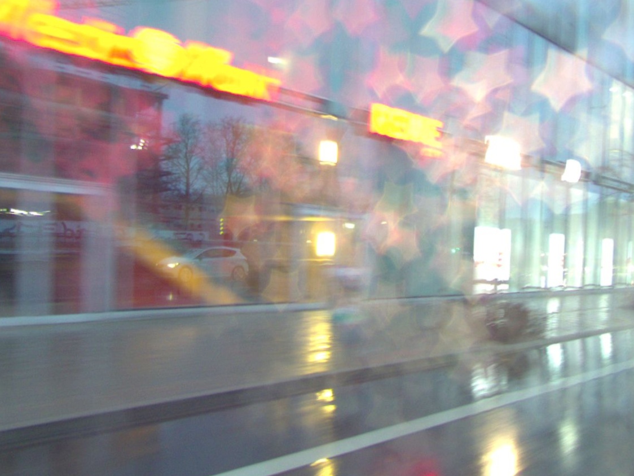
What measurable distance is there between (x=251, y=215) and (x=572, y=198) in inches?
862

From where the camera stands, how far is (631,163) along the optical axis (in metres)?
20.0

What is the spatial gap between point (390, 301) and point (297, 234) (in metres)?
3.77

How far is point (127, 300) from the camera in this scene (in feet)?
33.3

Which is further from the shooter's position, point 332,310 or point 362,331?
point 362,331

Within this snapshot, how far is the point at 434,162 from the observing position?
16739 millimetres

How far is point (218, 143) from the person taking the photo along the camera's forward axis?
11494 mm

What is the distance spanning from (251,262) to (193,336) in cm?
1995

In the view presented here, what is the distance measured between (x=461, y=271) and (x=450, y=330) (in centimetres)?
1285

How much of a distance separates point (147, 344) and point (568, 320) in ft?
34.8

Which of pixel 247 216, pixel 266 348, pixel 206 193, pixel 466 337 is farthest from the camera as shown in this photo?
pixel 247 216

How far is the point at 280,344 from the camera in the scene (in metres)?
8.67

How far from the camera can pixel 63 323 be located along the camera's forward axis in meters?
9.37

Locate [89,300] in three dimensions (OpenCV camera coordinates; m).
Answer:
(-4.07, 1.07, 9.70)

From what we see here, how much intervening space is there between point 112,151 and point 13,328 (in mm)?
3377

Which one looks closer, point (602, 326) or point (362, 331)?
point (362, 331)

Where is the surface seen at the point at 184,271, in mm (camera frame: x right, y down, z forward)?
(-5473, 1320, 22773)

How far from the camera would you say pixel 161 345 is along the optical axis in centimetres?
800

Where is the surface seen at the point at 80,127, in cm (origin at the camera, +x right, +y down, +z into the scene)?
(-413, -185, 958)

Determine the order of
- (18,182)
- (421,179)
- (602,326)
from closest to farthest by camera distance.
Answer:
(18,182)
(602,326)
(421,179)

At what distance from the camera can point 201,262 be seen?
2342cm

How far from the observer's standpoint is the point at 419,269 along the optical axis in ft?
53.0
